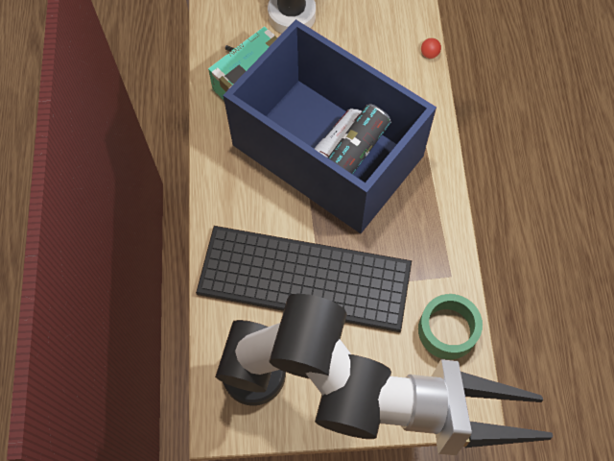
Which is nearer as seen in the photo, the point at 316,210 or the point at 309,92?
the point at 316,210

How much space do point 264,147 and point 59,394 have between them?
537mm

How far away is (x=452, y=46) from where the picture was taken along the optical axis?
8.537 feet

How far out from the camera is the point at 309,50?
1414 mm

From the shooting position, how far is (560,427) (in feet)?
6.91

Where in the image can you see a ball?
(431, 48)

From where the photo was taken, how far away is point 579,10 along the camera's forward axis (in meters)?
2.66

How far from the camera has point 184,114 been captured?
2.50 meters

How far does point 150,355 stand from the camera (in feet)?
6.69

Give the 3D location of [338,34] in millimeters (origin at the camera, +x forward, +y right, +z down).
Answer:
(1579, 63, -396)

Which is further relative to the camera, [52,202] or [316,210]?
[316,210]

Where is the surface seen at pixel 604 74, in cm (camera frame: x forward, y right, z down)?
(255.4, 97.3, -50.9)

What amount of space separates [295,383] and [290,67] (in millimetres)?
581

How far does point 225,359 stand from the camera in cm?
116.4

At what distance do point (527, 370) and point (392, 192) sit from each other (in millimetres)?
984

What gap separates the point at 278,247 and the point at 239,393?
26.7cm

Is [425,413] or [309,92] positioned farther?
[309,92]

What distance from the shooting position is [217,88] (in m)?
1.50
